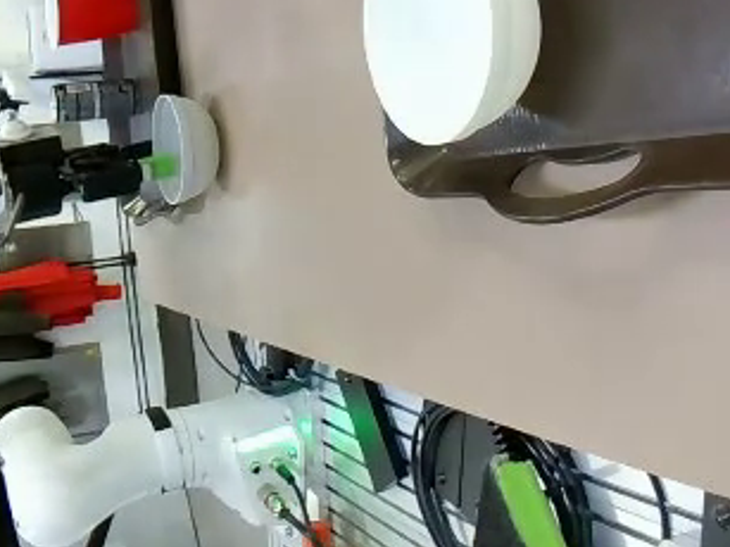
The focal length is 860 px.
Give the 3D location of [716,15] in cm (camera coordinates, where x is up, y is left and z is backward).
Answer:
(9.9, -14.1, -31.3)

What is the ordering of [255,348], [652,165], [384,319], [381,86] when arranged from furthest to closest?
[255,348] > [384,319] > [381,86] > [652,165]

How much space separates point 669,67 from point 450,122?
0.343ft

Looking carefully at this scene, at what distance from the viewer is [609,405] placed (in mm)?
408

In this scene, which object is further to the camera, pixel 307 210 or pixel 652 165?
pixel 307 210

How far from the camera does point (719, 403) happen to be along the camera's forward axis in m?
0.34

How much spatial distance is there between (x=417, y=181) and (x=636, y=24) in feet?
0.56

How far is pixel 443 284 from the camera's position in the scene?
1.725 ft

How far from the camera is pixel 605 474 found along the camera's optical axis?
2.073 ft

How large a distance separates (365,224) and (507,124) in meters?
0.18

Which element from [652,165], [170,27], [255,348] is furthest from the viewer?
[255,348]

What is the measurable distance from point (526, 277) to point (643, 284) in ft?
0.28

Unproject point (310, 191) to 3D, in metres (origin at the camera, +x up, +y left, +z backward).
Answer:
(0.064, 0.042, -0.673)

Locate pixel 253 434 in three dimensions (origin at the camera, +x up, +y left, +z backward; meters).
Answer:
(-0.207, 0.140, -1.089)

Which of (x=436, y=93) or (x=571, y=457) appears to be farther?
(x=571, y=457)

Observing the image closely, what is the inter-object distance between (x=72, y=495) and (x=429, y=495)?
0.45 m

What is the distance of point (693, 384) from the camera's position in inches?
14.10

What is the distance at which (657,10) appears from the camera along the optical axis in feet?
1.11

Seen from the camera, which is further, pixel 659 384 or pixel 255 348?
pixel 255 348

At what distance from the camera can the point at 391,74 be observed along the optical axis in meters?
0.43

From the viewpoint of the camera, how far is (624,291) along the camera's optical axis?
0.39 metres

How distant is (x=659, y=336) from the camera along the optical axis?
374 mm

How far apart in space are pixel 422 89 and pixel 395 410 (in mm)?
551
